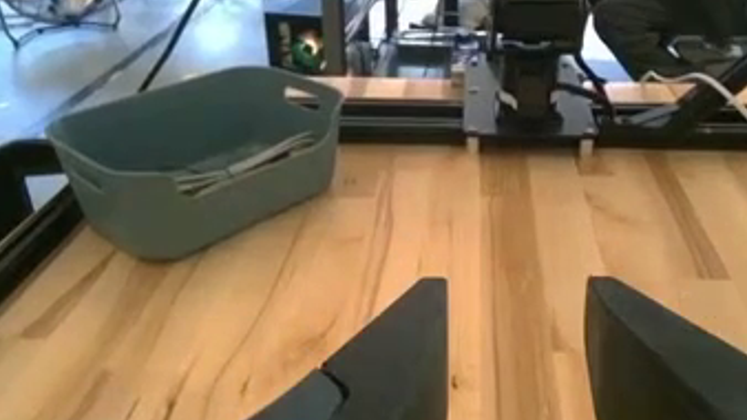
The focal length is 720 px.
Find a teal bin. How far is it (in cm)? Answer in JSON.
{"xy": [222, 120], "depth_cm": 65.5}
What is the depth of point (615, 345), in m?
0.090
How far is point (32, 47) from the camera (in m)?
3.687
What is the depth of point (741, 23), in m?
0.295
